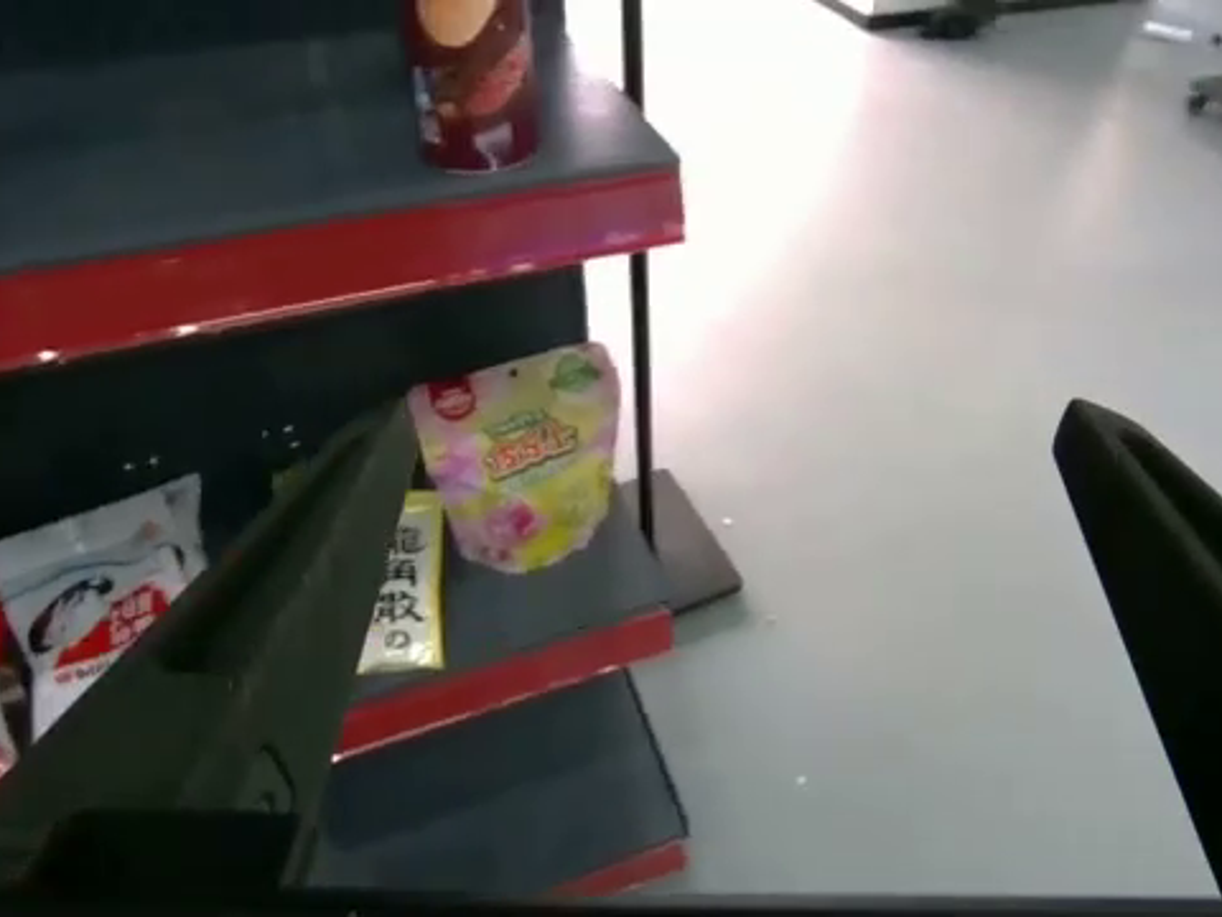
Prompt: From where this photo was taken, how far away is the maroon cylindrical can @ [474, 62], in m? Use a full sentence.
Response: The distance between the lens and the maroon cylindrical can @ [474, 62] is 0.403 meters.

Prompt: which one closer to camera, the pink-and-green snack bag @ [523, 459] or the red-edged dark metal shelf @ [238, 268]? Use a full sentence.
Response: The pink-and-green snack bag @ [523, 459] and the red-edged dark metal shelf @ [238, 268] differ in depth, and the closer of them is the red-edged dark metal shelf.

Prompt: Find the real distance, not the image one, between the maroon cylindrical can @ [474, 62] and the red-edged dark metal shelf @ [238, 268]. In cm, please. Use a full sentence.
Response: The real-world distance between the maroon cylindrical can @ [474, 62] and the red-edged dark metal shelf @ [238, 268] is approximately 15.0 centimeters.

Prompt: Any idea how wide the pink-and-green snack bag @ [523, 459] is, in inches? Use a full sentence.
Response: From the image, the width of the pink-and-green snack bag @ [523, 459] is estimated at 6.1 inches.

